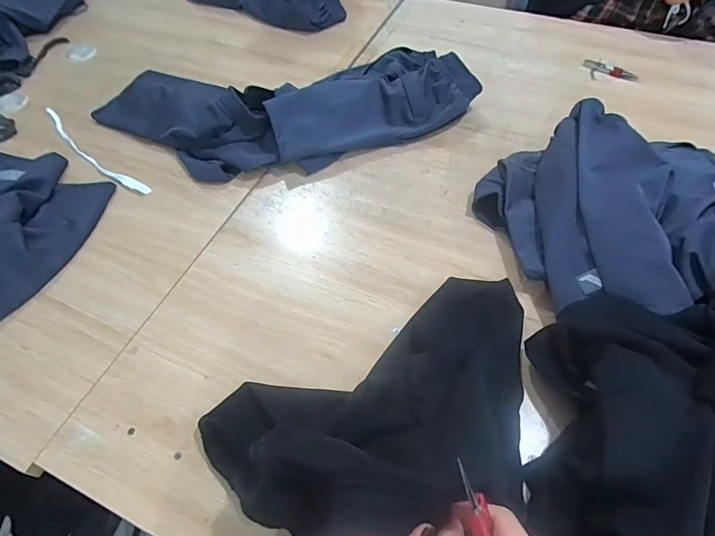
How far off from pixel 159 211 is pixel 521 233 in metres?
0.55

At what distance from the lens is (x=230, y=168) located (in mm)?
712

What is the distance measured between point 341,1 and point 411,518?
1087 millimetres

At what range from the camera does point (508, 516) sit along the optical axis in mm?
275

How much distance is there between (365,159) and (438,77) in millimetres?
197

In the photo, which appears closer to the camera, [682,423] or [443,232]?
[682,423]

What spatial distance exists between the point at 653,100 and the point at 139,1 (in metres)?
1.16

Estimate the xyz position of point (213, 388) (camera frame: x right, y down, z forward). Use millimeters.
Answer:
(-173, 144, 518)

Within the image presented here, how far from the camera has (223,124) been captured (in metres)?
0.71

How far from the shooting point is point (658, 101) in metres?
0.79

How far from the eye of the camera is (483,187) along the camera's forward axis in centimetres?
64.0

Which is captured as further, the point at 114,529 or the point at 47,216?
the point at 114,529

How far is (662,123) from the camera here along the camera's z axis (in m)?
0.76

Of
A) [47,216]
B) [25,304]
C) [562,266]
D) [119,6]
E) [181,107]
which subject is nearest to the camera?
[562,266]

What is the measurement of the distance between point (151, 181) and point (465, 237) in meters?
0.53

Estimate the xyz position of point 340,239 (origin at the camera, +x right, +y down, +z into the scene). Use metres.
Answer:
(-0.026, -0.043, 0.645)

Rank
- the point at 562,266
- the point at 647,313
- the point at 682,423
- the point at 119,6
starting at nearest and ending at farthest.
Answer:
1. the point at 682,423
2. the point at 647,313
3. the point at 562,266
4. the point at 119,6

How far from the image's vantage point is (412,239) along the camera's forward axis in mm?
640

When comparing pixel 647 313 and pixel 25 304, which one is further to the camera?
pixel 25 304

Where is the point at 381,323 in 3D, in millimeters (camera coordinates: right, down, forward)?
(31, 72, 564)

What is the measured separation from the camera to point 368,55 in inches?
36.43

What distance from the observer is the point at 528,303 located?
1.877ft

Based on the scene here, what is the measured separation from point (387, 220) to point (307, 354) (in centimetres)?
24.7
